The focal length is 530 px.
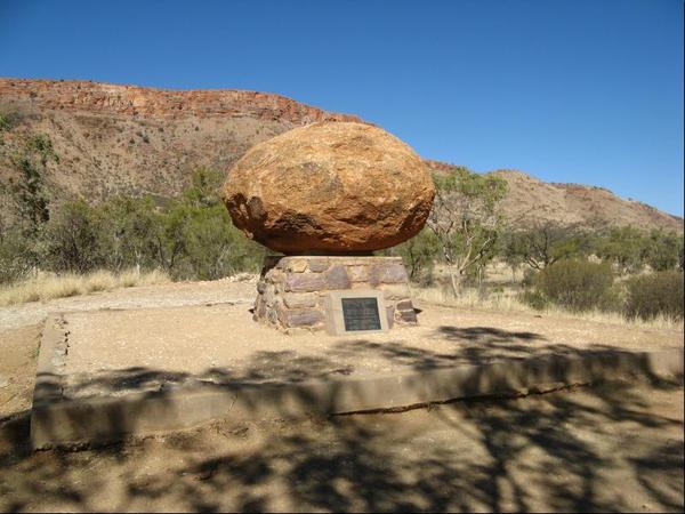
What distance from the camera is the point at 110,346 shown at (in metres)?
5.52

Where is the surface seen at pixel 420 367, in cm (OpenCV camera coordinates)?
(63, 88, 424)

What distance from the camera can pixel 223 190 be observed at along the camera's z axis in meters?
7.00

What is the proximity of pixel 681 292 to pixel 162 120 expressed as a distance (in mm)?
64291

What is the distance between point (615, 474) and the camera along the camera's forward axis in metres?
2.88

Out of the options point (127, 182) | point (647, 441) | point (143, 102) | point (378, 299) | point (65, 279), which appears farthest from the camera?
point (143, 102)

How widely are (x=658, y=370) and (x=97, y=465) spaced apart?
454cm

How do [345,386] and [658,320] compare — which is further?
[658,320]

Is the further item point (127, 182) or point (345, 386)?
point (127, 182)

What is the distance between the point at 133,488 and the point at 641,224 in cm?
6846

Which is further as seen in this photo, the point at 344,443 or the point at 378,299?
the point at 378,299

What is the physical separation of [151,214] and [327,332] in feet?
43.2

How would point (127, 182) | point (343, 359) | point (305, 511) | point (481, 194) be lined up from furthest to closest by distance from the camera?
point (127, 182)
point (481, 194)
point (343, 359)
point (305, 511)

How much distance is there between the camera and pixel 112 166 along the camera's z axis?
164ft

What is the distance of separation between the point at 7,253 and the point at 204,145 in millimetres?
48067

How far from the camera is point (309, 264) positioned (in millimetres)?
6184

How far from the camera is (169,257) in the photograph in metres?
17.8

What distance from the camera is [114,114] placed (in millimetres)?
62719

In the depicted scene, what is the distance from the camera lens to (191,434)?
346cm

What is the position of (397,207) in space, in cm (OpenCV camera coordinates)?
(65, -59, 623)

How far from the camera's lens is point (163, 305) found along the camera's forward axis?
962 cm

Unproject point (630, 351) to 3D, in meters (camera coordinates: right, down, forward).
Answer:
(2.67, 0.87, 4.90)

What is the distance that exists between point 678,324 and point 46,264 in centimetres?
1503
